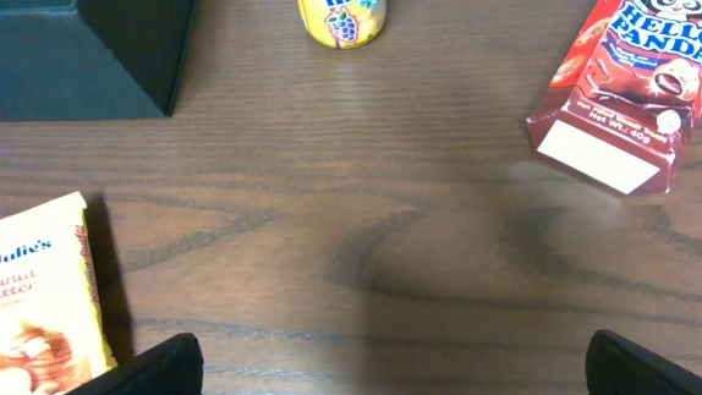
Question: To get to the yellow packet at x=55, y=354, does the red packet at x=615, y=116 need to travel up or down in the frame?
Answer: down

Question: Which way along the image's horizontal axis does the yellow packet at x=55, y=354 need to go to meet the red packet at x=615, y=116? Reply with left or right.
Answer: right

